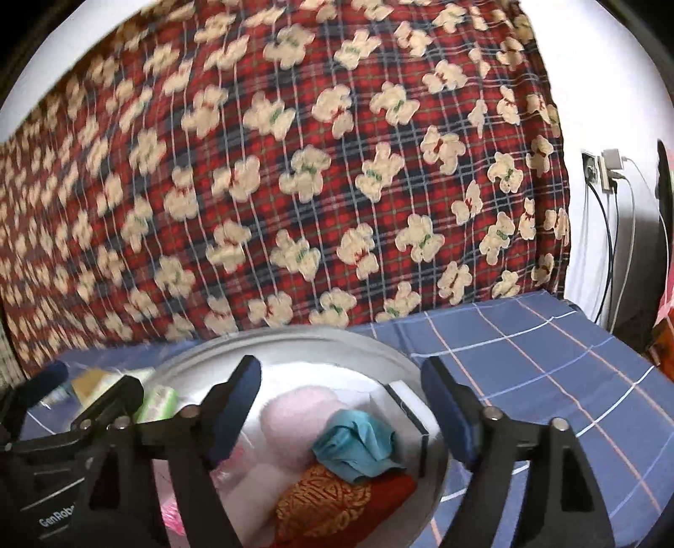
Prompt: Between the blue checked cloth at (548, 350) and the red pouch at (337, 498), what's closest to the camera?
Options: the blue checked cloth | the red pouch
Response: the red pouch

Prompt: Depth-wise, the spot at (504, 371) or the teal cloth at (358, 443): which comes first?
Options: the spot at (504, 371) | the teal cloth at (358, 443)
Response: the teal cloth at (358, 443)

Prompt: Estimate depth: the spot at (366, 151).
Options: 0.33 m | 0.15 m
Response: 0.33 m

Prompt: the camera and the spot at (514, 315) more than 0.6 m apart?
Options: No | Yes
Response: No

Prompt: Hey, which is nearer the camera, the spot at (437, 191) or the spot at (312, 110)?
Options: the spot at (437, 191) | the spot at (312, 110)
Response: the spot at (312, 110)

